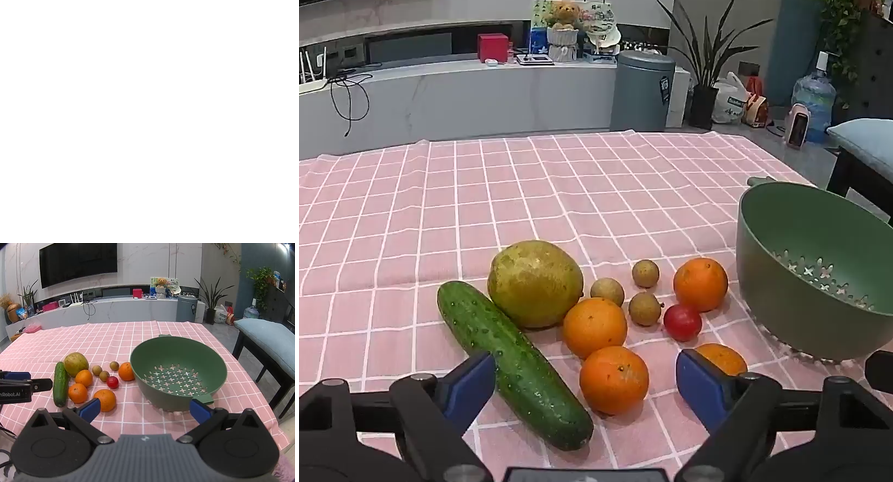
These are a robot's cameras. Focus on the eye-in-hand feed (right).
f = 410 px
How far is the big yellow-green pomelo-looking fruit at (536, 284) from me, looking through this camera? Approximately 26.5 cm.
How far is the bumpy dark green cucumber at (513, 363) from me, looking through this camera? Approximately 22.7 cm.
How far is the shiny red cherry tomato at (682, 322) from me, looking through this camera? Approximately 29.4 cm.
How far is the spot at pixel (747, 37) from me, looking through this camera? Approximately 210.4 cm.
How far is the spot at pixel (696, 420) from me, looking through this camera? Approximately 24.4 cm.
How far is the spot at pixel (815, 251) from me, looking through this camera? Approximately 39.1 cm.
